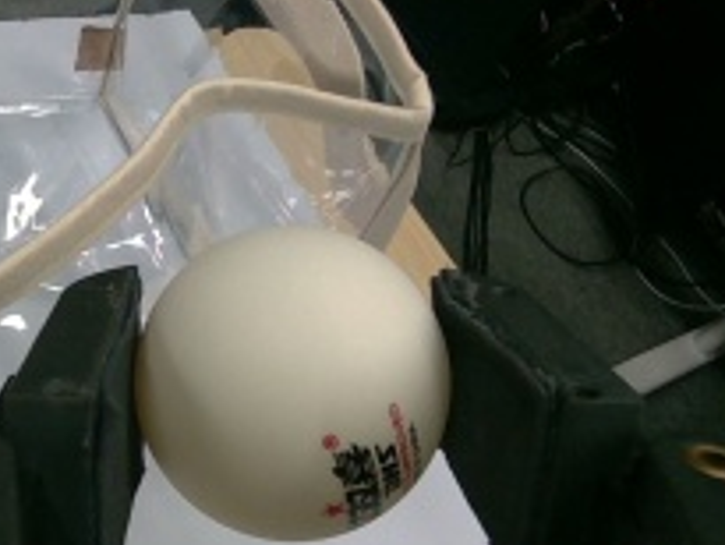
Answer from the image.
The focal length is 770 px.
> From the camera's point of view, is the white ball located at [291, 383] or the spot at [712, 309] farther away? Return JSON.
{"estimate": "spot at [712, 309]"}
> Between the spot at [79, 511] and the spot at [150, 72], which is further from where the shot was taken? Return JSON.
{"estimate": "spot at [150, 72]"}
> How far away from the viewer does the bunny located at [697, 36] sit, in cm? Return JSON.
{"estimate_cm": null}
